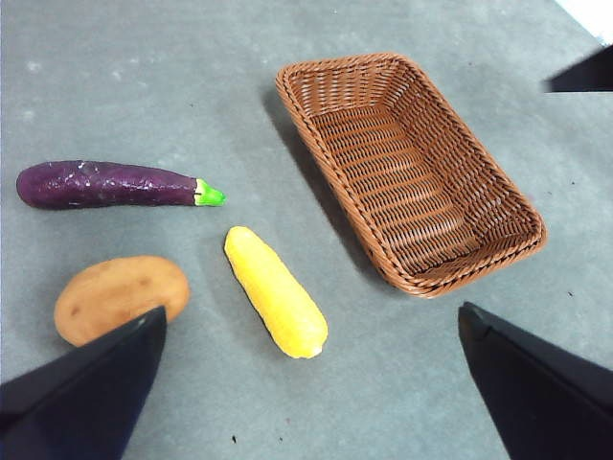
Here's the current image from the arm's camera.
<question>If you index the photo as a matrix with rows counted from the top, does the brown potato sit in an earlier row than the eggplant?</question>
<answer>No</answer>
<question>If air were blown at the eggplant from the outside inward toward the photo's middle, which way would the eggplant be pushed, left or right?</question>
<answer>Right</answer>
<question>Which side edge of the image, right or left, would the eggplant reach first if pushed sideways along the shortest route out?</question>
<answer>Left</answer>
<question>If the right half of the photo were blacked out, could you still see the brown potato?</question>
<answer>Yes</answer>
